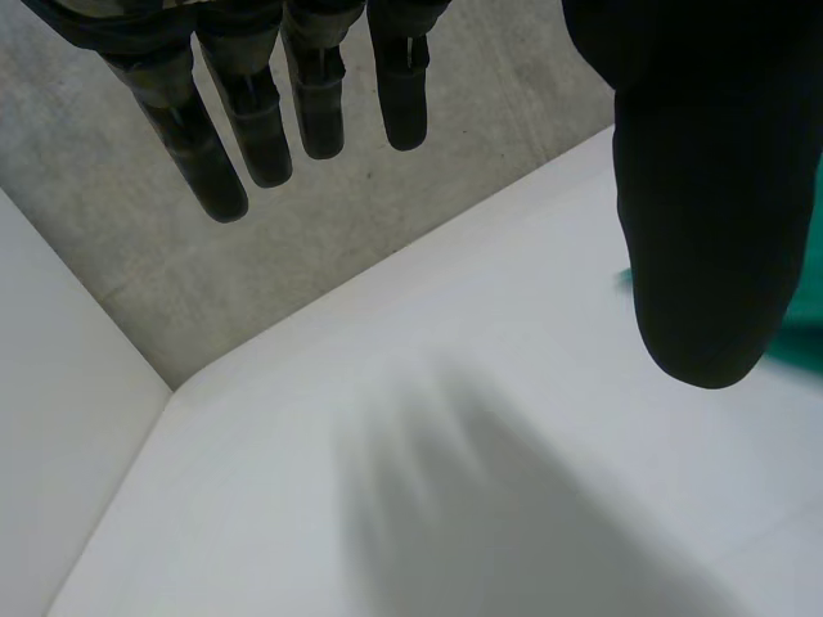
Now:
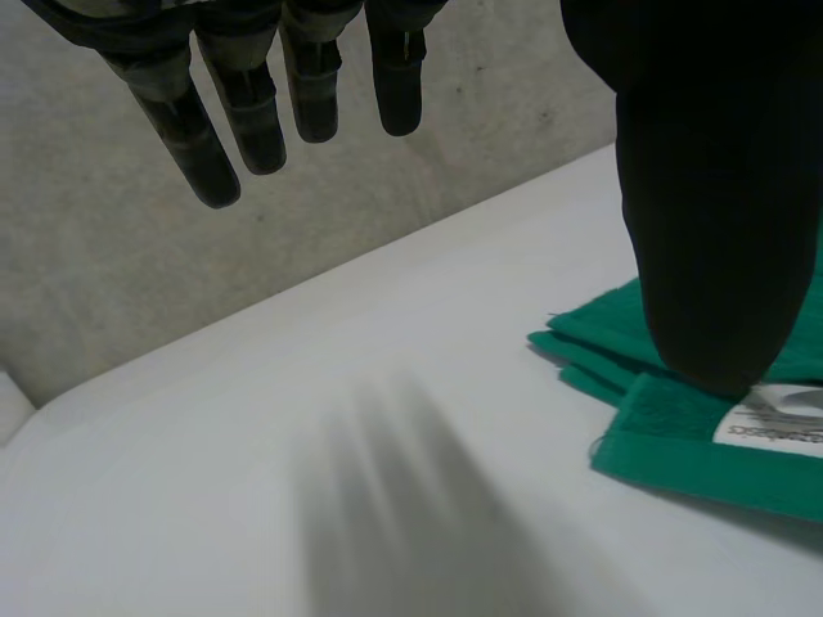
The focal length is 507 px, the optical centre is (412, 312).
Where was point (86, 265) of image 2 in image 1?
[205, 241]
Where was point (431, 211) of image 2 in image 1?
[546, 148]
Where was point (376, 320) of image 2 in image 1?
[523, 254]
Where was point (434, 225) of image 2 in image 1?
[551, 162]
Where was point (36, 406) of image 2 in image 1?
[172, 389]
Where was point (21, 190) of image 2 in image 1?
[140, 172]
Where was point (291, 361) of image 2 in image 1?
[438, 306]
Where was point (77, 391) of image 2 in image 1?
[209, 369]
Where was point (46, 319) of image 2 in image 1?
[173, 300]
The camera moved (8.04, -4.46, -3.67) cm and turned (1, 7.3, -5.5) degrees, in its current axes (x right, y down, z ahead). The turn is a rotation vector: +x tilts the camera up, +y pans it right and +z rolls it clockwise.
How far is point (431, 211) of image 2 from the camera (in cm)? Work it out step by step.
In image 1: (546, 148)
Lens distortion: small
Without the rotation = (546, 148) rotated by (-1, -7.3, 5.5) degrees = (492, 172)
Parallax in x = 492 - 431 = 61 px
Pixels from centre = 492 - 412 = 80 px
Depth = (focal length * move right - pixels from centre * move ahead) / parallax = (507 * 8.04 - 80 * (-3.67)) / 61 = (4076.28 - (-293.6)) / 61 = 4369.88 / 61 = 71.6 cm
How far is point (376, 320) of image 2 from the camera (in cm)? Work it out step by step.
In image 1: (523, 254)
Lens distortion: small
Without the rotation = (523, 254) rotated by (-1, -7.3, 5.5) degrees = (461, 272)
Parallax in x = 461 - 376 = 85 px
Pixels from centre = 461 - 412 = 49 px
Depth = (focal length * move right - pixels from centre * move ahead) / parallax = (507 * 8.04 - 49 * (-3.67)) / 85 = (4076.28 - (-179.83)) / 85 = 4256.11 / 85 = 50.1 cm
